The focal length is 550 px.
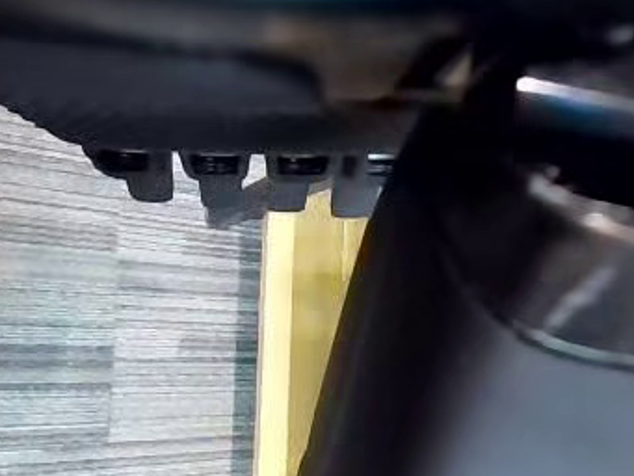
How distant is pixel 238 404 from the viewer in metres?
0.61

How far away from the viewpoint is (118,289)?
1.813 ft

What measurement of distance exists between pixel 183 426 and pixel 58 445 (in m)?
0.13

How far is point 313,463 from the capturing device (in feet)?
0.19

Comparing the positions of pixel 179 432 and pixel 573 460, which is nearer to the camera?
pixel 573 460

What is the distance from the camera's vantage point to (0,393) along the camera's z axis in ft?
1.60

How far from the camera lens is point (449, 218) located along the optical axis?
43 millimetres

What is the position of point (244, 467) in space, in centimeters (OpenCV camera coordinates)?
(-8.4, 26.2, 61.3)

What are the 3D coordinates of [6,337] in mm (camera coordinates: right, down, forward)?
(-294, 93, 495)

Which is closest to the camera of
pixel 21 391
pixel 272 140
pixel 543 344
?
pixel 543 344

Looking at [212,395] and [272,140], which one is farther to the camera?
[212,395]

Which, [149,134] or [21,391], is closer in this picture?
[149,134]

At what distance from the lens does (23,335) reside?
19.78 inches

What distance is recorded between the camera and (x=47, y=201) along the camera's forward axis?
0.52 m

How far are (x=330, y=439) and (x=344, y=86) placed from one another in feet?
0.11

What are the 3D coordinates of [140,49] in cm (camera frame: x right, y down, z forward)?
(-1.5, -1.6, 4.7)

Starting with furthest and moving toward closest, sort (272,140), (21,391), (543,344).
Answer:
(21,391)
(272,140)
(543,344)

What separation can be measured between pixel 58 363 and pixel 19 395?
4.4 centimetres

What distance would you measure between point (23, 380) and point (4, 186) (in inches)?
7.25

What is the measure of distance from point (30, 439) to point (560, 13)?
580mm

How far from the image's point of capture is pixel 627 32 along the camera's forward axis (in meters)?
0.05

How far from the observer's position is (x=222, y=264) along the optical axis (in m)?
0.62
